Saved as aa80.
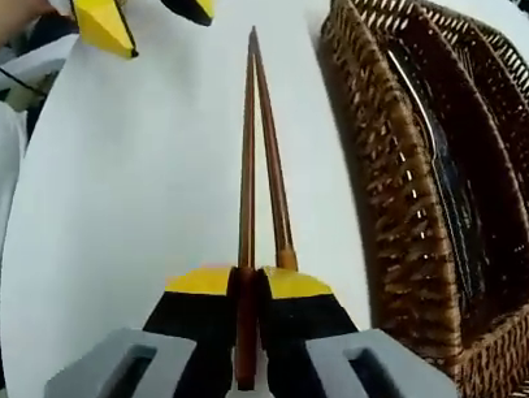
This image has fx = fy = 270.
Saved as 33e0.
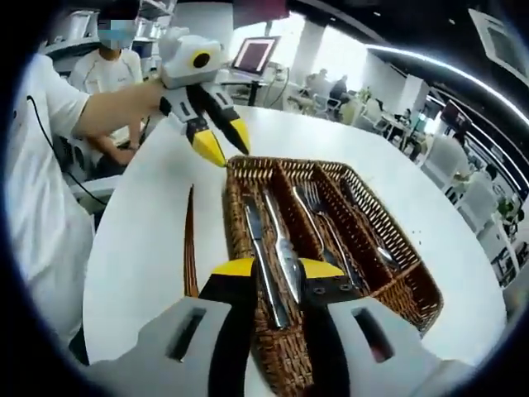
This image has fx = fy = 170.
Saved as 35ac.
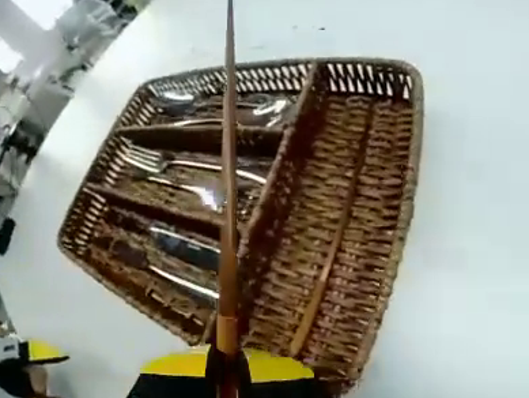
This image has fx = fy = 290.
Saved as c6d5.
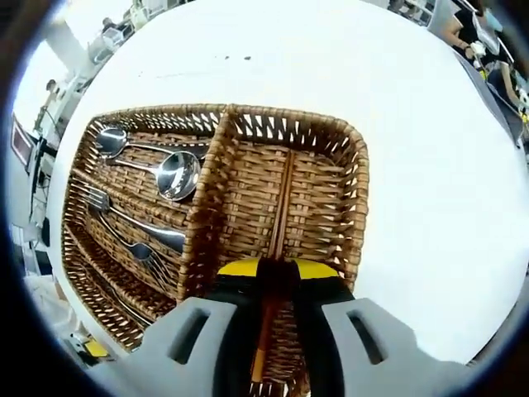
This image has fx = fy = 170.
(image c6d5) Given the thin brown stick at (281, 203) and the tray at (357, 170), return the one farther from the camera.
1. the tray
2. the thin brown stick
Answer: 2
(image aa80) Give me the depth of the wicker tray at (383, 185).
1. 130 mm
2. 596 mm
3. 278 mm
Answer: 1
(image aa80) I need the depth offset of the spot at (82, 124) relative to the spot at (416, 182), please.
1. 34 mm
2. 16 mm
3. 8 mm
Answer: 1
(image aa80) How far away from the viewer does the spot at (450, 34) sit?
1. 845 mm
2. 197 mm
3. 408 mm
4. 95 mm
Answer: 2
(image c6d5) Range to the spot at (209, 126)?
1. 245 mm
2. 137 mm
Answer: 2
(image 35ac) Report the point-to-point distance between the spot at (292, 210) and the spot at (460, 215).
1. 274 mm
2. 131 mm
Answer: 2
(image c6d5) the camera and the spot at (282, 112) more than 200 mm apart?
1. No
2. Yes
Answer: 1
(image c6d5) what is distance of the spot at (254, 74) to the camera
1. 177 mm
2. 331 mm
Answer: 1
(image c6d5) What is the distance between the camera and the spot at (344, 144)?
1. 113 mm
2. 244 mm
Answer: 1
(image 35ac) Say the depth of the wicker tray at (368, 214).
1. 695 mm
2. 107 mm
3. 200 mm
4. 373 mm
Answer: 3
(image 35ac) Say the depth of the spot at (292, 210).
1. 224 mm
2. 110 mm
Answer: 1
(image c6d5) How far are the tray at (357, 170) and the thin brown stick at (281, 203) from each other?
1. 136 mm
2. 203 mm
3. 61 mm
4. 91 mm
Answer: 3
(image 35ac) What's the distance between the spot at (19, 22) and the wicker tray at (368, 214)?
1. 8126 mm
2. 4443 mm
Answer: 2
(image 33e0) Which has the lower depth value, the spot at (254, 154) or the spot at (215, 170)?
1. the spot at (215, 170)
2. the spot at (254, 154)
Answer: 1
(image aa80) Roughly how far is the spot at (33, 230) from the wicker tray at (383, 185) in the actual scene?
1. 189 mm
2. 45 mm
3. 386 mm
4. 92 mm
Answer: 1
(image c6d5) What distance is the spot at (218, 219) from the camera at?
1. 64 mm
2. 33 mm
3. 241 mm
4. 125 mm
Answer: 4
